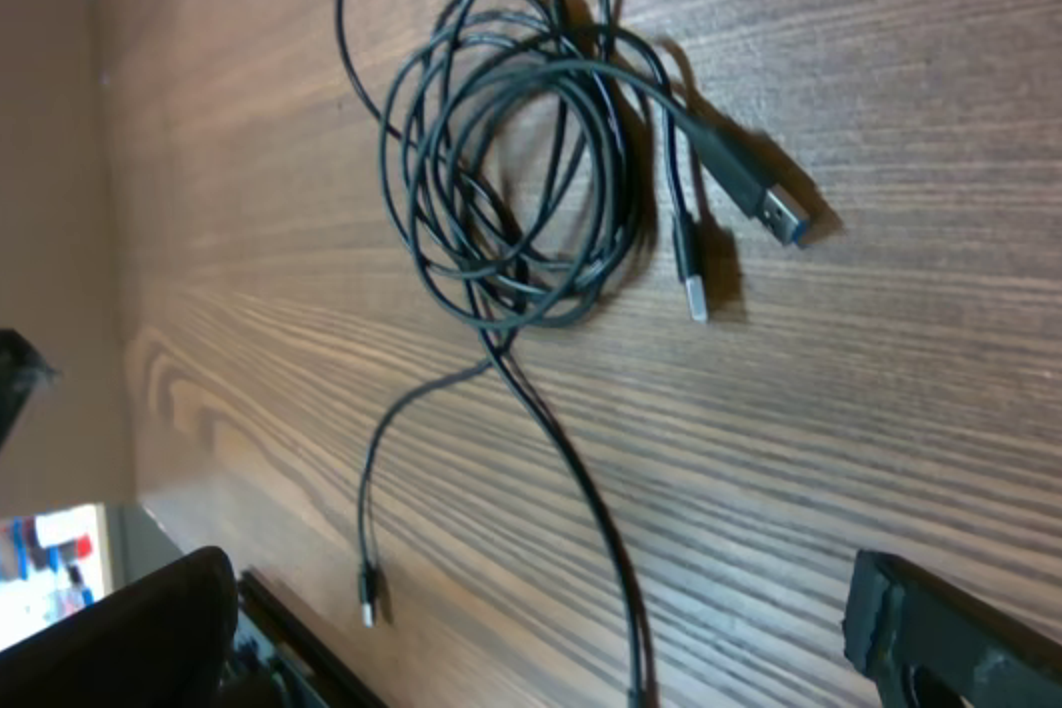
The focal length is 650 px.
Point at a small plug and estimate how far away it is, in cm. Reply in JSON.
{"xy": [761, 197], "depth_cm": 17.3}
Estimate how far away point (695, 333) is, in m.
0.204
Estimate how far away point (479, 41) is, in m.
0.258
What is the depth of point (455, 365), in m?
0.296
